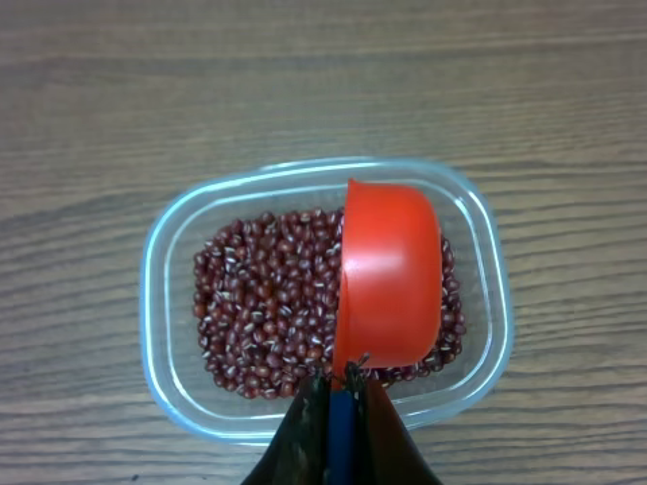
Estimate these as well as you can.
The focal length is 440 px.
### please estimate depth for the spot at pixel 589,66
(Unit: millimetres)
~282 mm.

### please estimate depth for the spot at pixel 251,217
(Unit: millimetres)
~227 mm.

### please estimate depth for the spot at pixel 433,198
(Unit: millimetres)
~213 mm.

